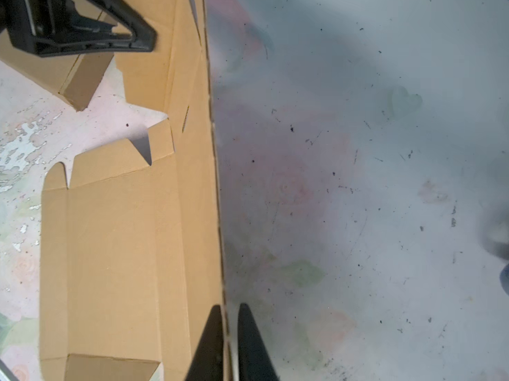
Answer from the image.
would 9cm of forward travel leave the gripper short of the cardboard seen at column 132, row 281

Yes.

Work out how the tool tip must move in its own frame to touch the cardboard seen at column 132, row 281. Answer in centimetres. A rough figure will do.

Left by 10cm, then down by 12cm, then forward by 13cm.

